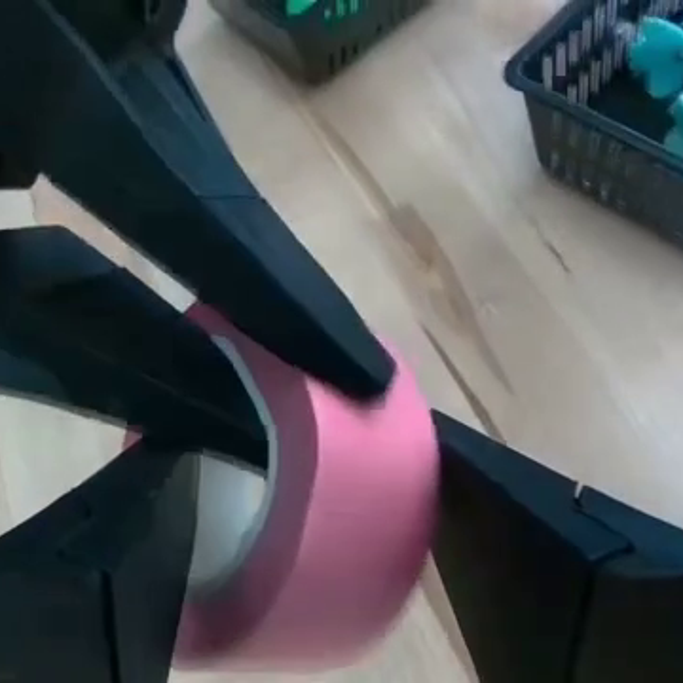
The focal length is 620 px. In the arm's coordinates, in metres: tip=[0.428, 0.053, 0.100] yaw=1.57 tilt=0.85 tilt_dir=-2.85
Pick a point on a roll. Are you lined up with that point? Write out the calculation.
Roll: at (350, 496)
Going straight down, the gripper lands at: (319, 445)
Offset right in the image ≈ 0.009 m
Offset up in the image ≈ -0.013 m
Image right, in the arm's axes = (cos(yaw), sin(yaw)) = (cos(1.57), sin(1.57)) = (0.001, 1.000)
Image up, in the arm's axes = (-sin(yaw), cos(yaw)) = (-1.000, 0.001)
Move = offset right × image right + offset up × image up = 0.009 × (0.001, 1.000) + (-0.013) × (-1.000, 0.001) = (0.013, 0.009) m
Target = tip + move = (0.428, 0.053) + (0.013, 0.009) = (0.441, 0.062) m
Length of the move = √(0.013² + 0.009²) = 0.016 m
Lined up (within 0.02 m)? 0.016 < 0.02, so yes
